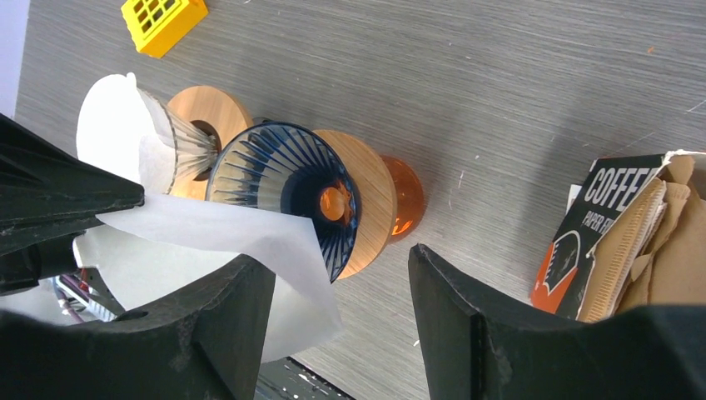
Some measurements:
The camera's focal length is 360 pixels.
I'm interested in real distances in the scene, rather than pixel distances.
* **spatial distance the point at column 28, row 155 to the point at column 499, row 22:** 34 centimeters.
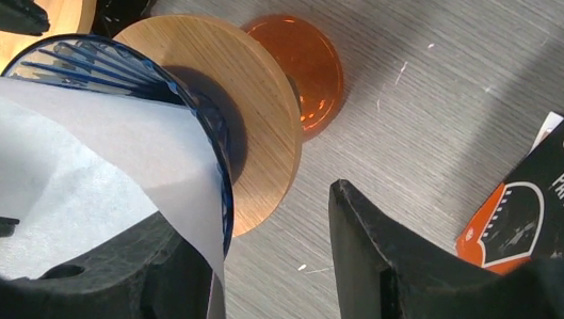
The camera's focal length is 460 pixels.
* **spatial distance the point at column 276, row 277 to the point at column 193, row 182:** 28 centimeters.
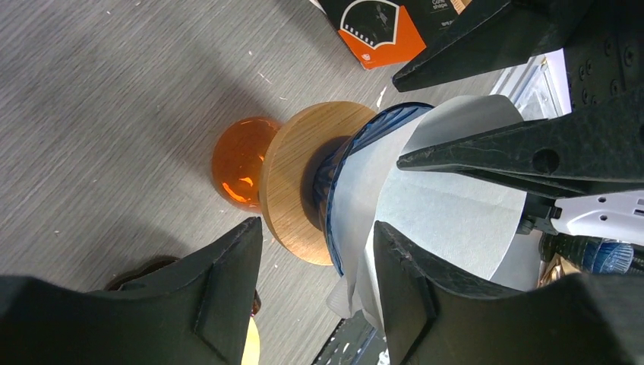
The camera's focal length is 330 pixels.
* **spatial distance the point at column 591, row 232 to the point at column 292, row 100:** 33 centimeters.
